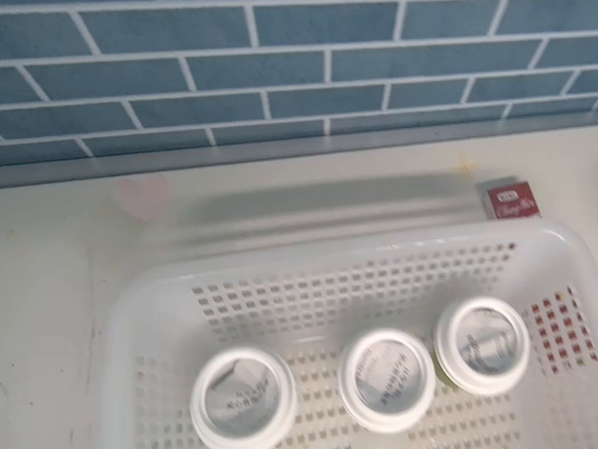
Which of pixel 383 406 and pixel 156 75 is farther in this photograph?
pixel 156 75

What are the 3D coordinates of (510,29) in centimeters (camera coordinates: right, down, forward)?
(19.7, -16.6, 37.8)

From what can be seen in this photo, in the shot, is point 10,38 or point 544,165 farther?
point 544,165

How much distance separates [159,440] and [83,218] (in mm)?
240

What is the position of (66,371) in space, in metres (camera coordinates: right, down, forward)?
(-0.193, 0.120, 0.380)

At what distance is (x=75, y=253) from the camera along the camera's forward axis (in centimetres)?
43.0

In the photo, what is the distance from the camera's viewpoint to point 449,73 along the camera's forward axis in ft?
1.370

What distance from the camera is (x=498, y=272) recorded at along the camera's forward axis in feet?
1.080

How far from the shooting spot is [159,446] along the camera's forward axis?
279 mm

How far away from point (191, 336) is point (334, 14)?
10.52 inches

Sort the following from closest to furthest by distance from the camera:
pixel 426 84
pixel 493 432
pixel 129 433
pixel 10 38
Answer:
1. pixel 129 433
2. pixel 493 432
3. pixel 10 38
4. pixel 426 84

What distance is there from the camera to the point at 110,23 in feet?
1.216

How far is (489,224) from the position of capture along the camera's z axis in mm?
301

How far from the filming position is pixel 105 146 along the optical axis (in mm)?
480

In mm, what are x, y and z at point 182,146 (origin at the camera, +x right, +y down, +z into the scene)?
(-116, -72, 485)

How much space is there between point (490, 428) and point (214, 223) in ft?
1.048

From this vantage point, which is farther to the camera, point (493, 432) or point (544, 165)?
point (544, 165)

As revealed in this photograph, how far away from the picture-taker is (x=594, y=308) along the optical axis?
0.860 feet

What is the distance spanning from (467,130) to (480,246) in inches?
8.44

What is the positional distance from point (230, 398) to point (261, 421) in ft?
0.093

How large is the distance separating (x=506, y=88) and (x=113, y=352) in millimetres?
435

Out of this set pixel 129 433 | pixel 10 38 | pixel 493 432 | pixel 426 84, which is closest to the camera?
pixel 129 433

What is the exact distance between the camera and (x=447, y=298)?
0.351 meters
